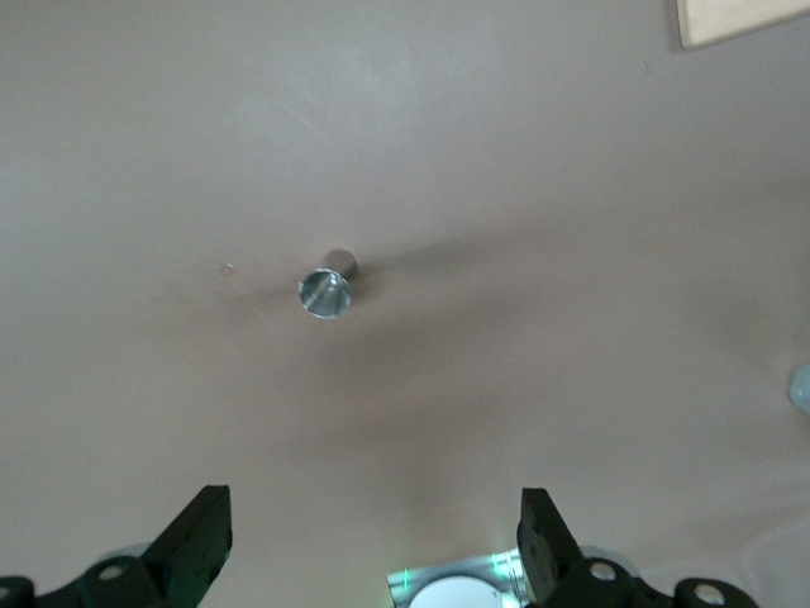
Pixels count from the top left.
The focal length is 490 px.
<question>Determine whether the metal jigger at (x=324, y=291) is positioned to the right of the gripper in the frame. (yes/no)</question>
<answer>No</answer>
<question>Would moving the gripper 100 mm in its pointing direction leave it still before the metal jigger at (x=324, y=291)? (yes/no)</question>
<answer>Yes</answer>
